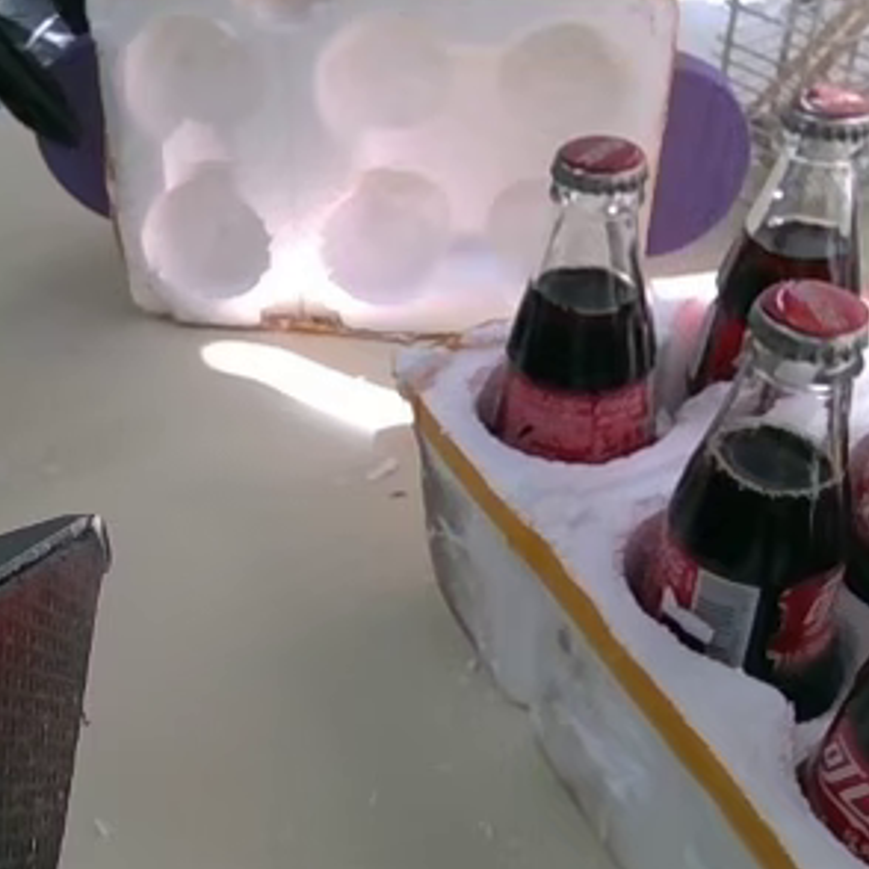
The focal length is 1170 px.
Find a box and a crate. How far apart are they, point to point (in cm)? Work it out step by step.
Box: pixel (373, 134), depth ≈ 52.2 cm
Crate: pixel (710, 814), depth ≈ 28.4 cm
Offset in the image plane ≈ 25.0 cm
Depth offset = 52.2 - 28.4 = 23.8 cm
Total distance = √(offset in the image plane² + depth offset²) = √(25.0² + 23.8²) = 34.5 cm
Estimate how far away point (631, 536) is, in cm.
33.8
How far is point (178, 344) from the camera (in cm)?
60.6
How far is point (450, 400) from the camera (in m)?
0.39
